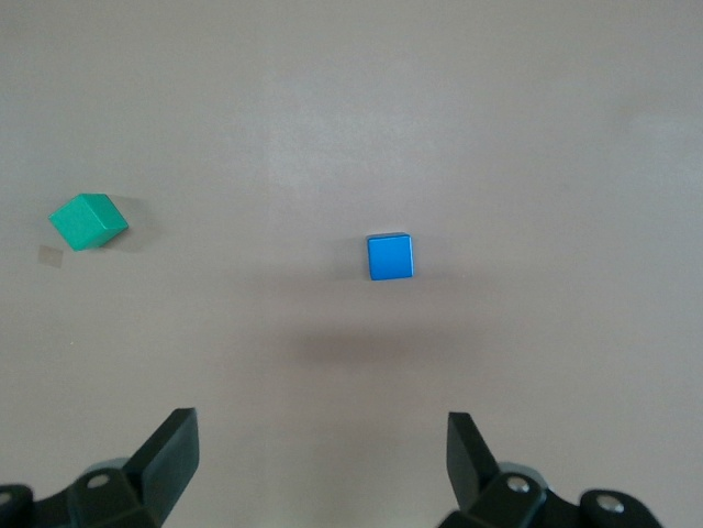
(1) How far away does the green cube at column 89, row 220 sit from the point where this was shot?
Solution: 0.480 m.
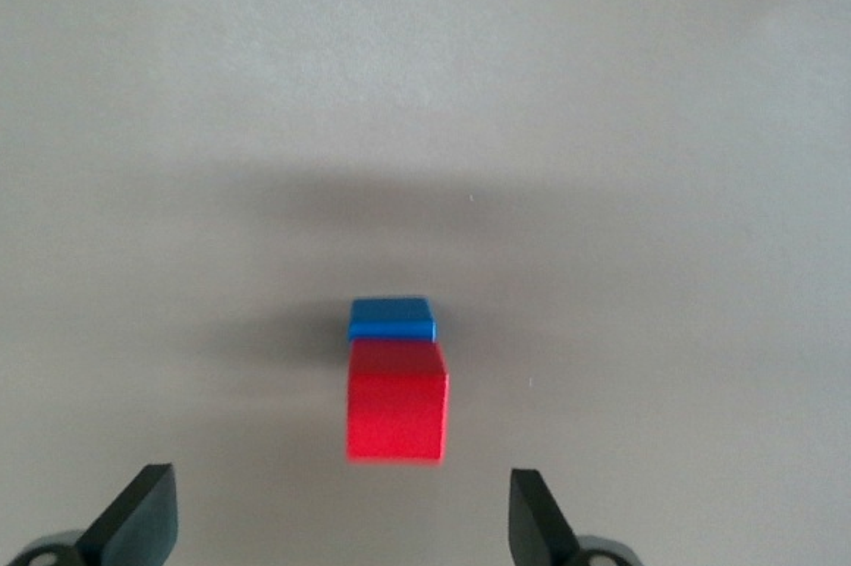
(2) How far away does the red block sit from the point where this was shot?
Solution: 0.269 m.
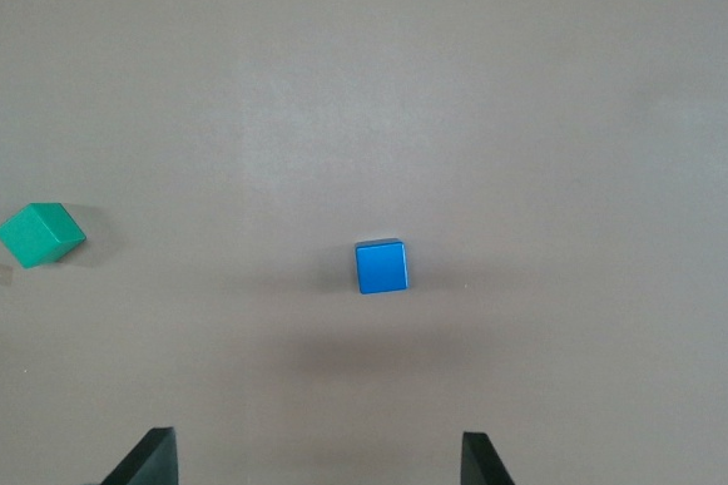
(3) How far away does the blue cube at column 381, row 260 sit from the point where this was shot?
Solution: 0.499 m.
